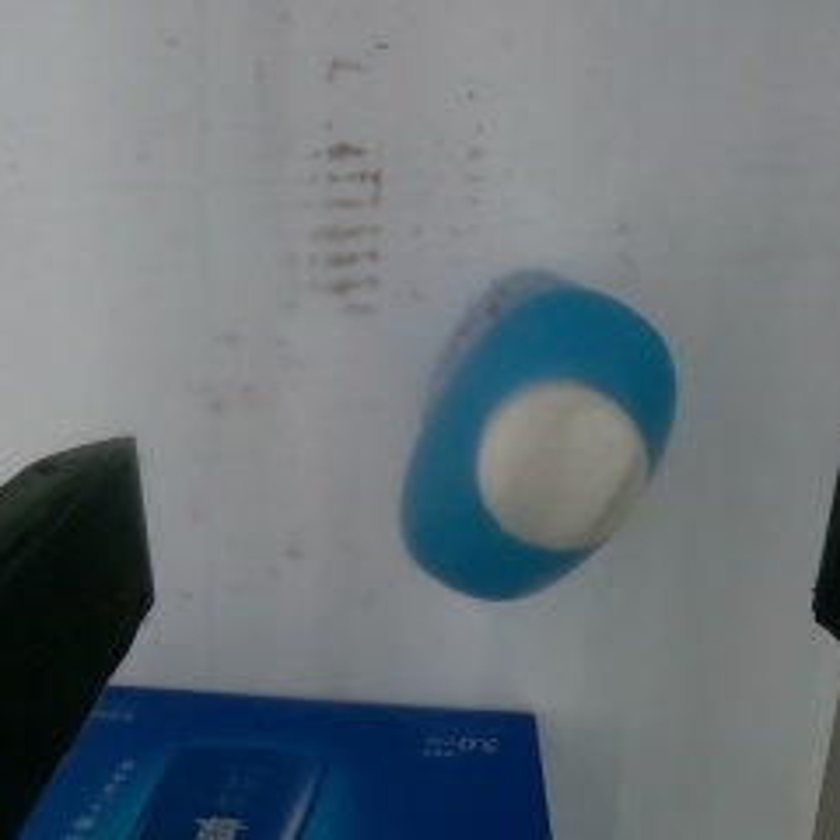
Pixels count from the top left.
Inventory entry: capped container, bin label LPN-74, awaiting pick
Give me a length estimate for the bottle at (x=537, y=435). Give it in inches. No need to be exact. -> 3 inches
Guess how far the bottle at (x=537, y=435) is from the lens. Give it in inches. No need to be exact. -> 6 inches
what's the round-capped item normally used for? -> It looks like a bottle, which is normally used to hold and dispense a liquid.
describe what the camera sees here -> A blue bottle-like container with a round white cap is on a pale surface that has brownish marks on it. Part of a dark blue printed box shows at the bottom, and dark gripper jaws show at the left and right edges.
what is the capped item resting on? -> It's on a pale, whitish surface with some brown marks.
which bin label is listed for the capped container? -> LPN-74
